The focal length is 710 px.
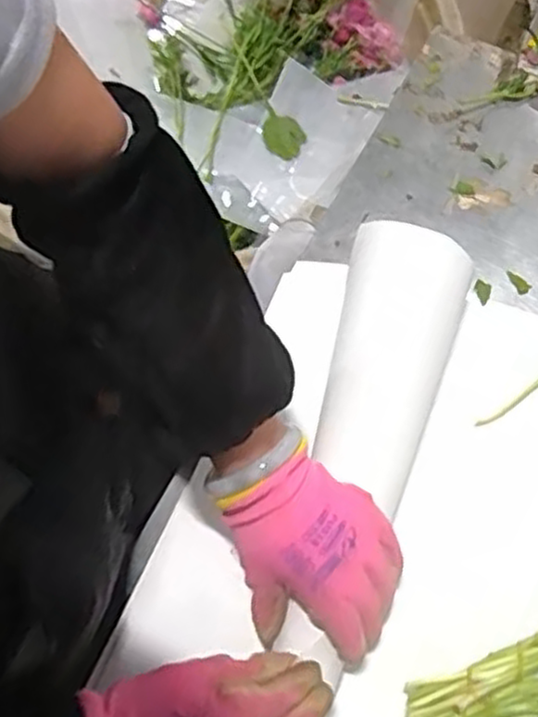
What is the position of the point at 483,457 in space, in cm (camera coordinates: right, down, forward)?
(17.9, 8.1, 57.4)

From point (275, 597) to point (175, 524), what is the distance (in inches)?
4.47

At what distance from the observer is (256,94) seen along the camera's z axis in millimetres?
1216

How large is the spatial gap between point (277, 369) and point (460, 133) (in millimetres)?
359

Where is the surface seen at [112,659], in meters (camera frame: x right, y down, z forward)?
(-0.098, 0.201, 0.539)

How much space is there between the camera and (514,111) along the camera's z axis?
2.164ft

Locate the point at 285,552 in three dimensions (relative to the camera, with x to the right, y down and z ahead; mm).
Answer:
(15, 115, 451)

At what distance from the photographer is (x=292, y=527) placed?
0.452m

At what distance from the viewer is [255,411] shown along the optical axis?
0.414 metres

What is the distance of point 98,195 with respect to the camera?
14.88 inches

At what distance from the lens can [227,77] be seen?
48.71 inches

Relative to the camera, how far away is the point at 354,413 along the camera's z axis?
0.596 metres

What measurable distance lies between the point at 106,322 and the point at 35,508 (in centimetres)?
11.2

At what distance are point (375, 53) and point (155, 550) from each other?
0.963 meters

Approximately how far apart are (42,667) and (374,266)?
334 mm

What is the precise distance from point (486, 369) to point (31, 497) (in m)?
0.350

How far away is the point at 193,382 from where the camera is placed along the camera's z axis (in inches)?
16.23

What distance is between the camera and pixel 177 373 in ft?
1.359
